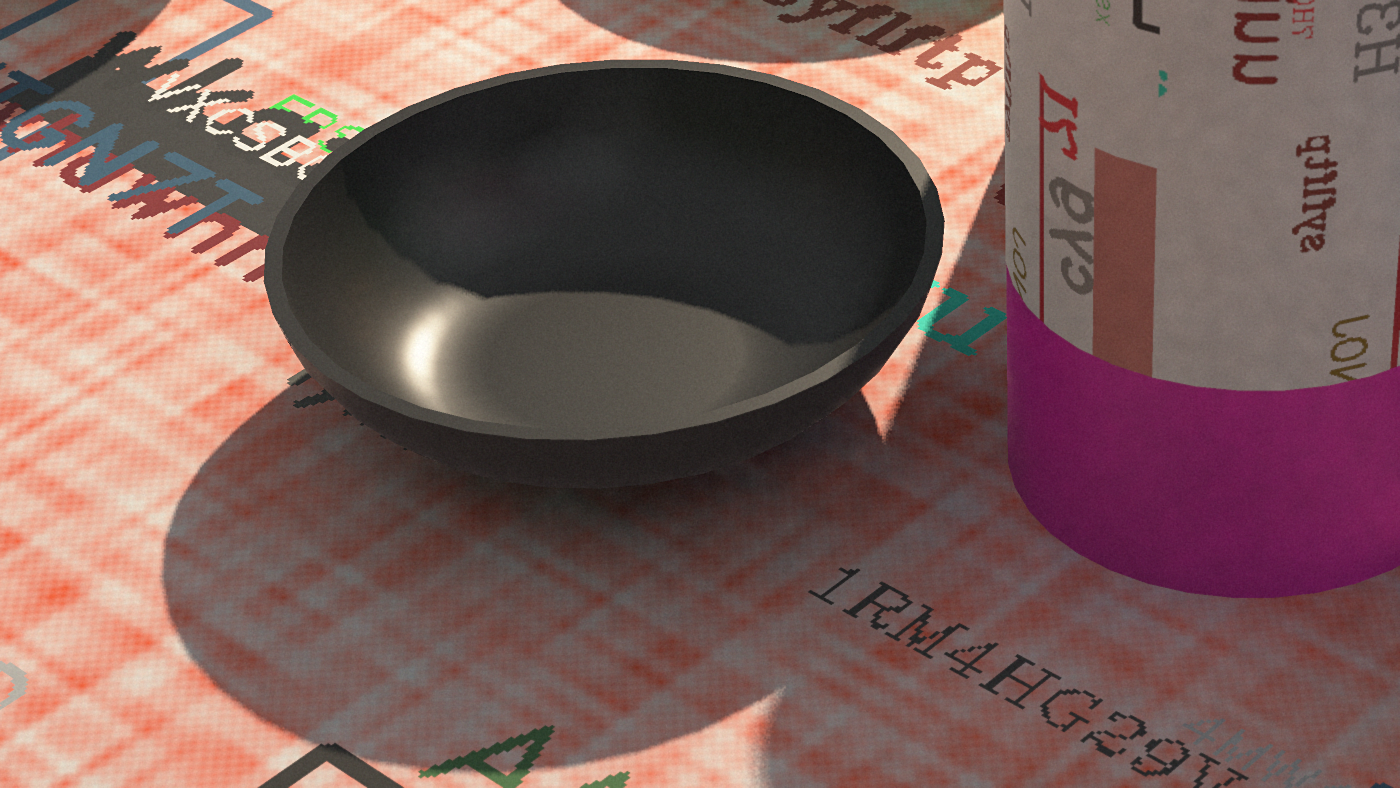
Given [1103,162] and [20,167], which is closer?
[1103,162]

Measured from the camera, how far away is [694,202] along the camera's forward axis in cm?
62.8

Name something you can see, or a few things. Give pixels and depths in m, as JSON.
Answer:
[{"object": "bowl", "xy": [605, 269], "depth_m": 0.623}]

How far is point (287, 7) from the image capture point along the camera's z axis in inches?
28.07

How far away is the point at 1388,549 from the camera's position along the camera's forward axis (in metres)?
0.547

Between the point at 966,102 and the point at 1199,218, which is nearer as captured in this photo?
the point at 1199,218

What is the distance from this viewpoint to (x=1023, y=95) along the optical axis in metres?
0.522

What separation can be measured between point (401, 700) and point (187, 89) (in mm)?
193

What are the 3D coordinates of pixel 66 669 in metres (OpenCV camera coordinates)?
(-0.099, 0.043, 0.549)

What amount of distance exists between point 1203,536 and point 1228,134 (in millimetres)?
73

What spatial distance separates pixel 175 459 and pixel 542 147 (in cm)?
9.1

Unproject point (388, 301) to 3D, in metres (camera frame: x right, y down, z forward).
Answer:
(-0.054, -0.016, 0.608)

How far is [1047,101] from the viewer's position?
0.515 m

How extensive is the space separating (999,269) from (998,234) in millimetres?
11

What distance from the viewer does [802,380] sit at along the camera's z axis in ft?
1.803

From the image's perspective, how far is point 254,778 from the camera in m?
0.526

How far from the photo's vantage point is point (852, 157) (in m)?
0.612

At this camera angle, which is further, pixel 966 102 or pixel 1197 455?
pixel 966 102
